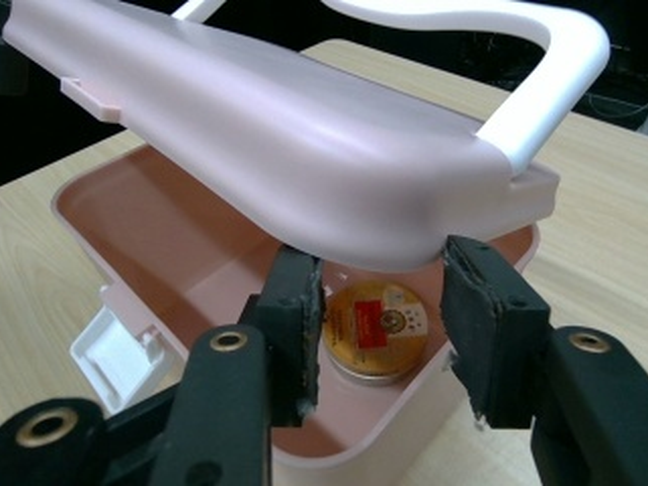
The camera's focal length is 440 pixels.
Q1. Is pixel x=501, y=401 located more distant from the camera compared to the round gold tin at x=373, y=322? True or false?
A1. false

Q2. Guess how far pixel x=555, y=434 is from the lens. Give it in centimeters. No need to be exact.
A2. 7 centimeters

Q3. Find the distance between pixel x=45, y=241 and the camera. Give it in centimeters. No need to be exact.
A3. 41 centimeters

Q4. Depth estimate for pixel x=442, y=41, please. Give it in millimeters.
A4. 1541 millimeters

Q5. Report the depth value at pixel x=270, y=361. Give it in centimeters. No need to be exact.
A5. 7 centimeters

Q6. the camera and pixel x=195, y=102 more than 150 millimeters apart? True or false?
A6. false

